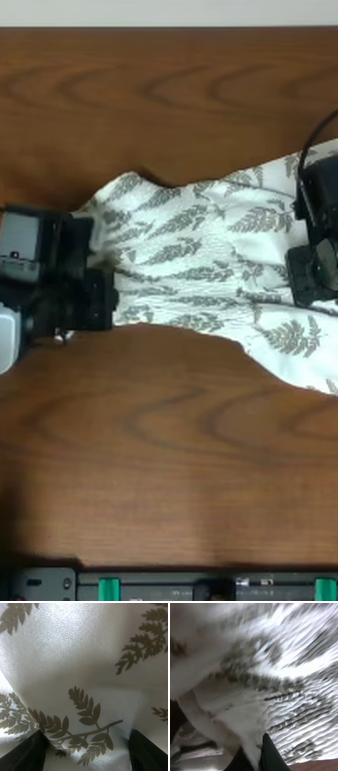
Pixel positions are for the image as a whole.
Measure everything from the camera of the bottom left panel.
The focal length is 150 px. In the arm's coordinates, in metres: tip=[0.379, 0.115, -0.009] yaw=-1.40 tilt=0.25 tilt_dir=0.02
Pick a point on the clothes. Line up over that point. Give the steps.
Clothes: at (93, 663)
Where the gripper would land: (87, 742)
Offset right in the image ≈ 0.003 m
Offset up in the image ≈ 0.048 m
Image right, in the arm's axes = (cos(yaw), sin(yaw)) = (cos(-1.40), sin(-1.40)) = (0.170, -0.985)
Image up, in the arm's axes = (-sin(yaw), cos(yaw)) = (0.985, 0.170)
Move = offset right × image right + offset up × image up = 0.003 × (0.170, -0.985) + 0.048 × (0.985, 0.170) = (0.048, 0.005) m
Target = tip + move = (0.379, 0.115) + (0.048, 0.005) = (0.427, 0.120) m
Length of the move = √(0.048² + 0.005²) = 0.048 m
Lined up before the move (within 0.02 m)? 0.048 ≥ 0.02, so no
